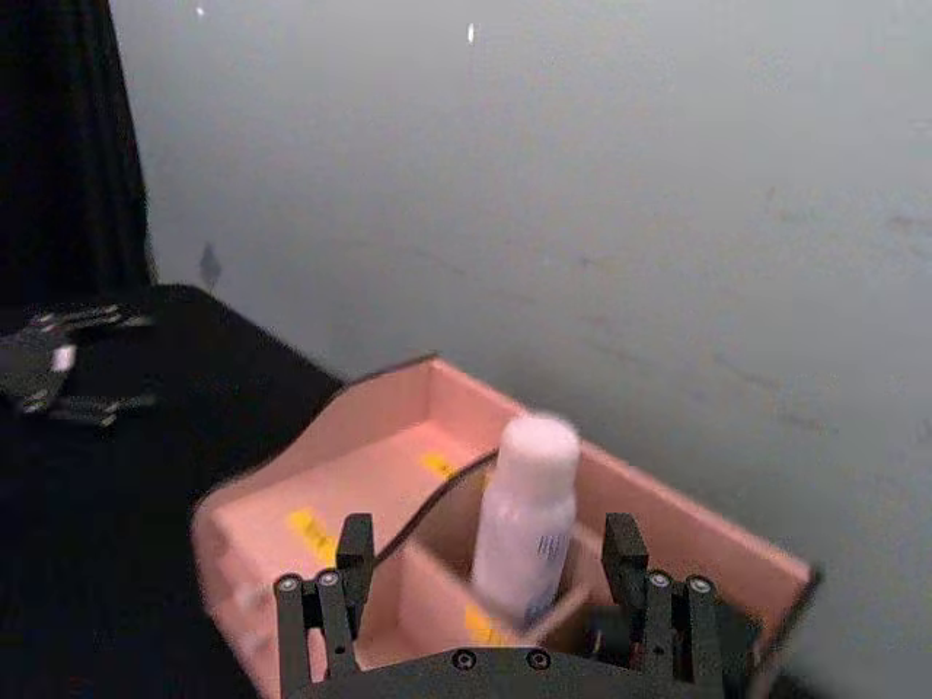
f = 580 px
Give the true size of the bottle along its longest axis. 100 mm
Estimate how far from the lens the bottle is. 254 mm
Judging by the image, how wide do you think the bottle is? 44 mm
